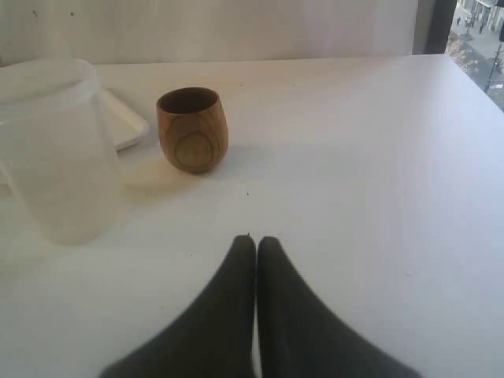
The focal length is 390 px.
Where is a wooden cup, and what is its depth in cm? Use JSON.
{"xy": [193, 131], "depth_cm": 42.1}
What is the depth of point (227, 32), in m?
0.752
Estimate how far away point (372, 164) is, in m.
0.460
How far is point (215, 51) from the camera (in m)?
0.778
